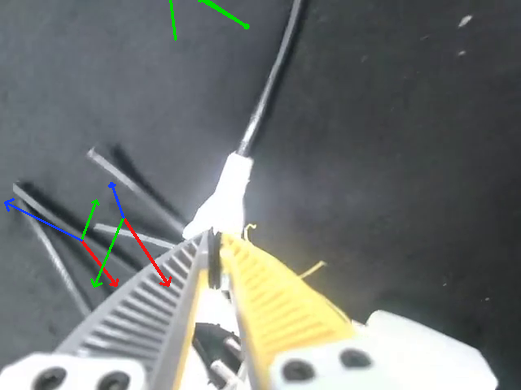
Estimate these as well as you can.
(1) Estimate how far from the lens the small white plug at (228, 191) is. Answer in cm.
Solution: 15.2 cm
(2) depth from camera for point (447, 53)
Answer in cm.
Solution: 13.1 cm
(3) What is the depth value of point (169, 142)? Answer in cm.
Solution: 15.6 cm
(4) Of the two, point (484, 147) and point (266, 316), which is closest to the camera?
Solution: point (266, 316)
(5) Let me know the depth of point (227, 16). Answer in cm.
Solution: 14.1 cm
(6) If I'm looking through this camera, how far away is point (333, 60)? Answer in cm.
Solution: 13.8 cm
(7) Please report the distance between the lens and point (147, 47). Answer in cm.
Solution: 14.9 cm
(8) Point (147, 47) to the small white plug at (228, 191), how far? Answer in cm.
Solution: 6.7 cm
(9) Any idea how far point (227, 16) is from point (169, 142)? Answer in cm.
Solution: 5.4 cm
